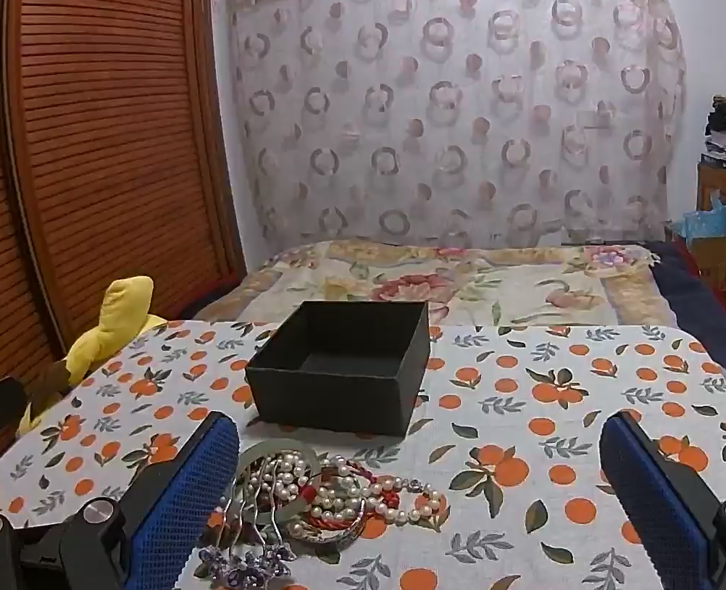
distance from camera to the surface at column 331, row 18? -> ~1950 millimeters
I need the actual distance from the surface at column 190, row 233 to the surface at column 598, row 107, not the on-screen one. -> ~1841 millimeters
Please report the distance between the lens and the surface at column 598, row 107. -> ~1771 millimeters
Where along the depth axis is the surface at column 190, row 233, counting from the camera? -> ~1328 millimeters
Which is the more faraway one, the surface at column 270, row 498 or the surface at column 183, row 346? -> The surface at column 183, row 346
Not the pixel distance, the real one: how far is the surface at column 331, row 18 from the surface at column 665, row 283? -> ~1935 millimeters
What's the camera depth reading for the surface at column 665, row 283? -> ~1070 millimeters
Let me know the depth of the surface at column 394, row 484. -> ~283 millimeters
